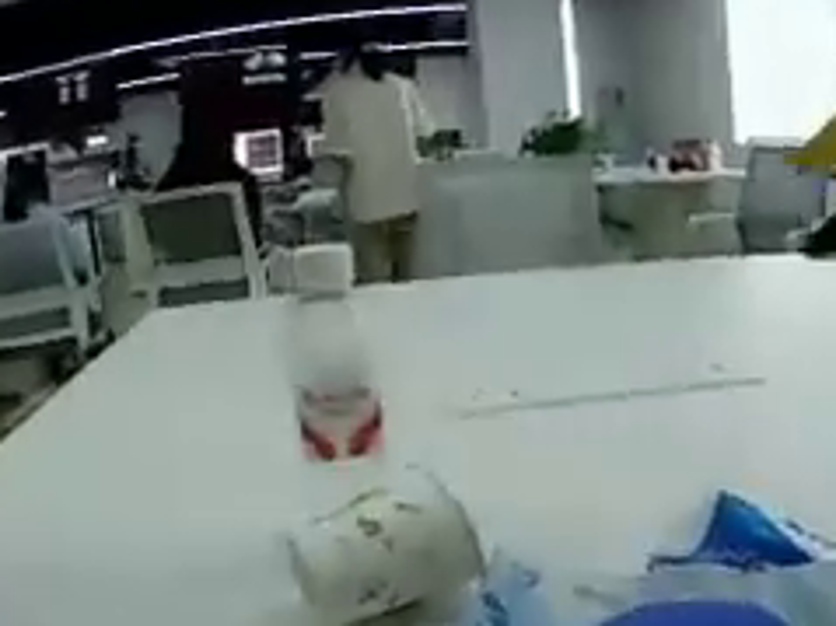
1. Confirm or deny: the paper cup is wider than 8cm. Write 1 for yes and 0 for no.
0
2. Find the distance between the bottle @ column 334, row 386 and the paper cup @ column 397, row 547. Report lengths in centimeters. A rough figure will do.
~10cm
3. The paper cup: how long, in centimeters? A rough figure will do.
~9cm
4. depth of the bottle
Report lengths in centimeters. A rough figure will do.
~39cm
